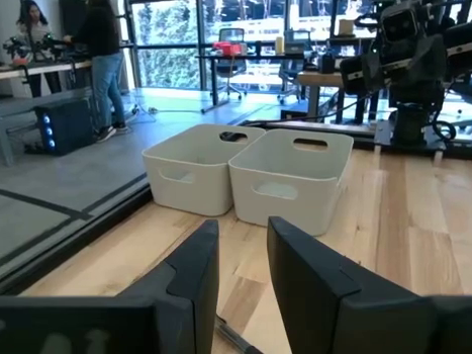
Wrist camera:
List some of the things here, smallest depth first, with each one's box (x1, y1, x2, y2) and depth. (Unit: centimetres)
1. white plastic bin: [229, 129, 354, 236], 37.9 cm
2. white plastic bin: [143, 124, 265, 216], 43.9 cm
3. black computer tower: [35, 98, 95, 156], 340.3 cm
4. red bag: [213, 41, 243, 56], 369.5 cm
5. office chair: [215, 28, 247, 100], 397.4 cm

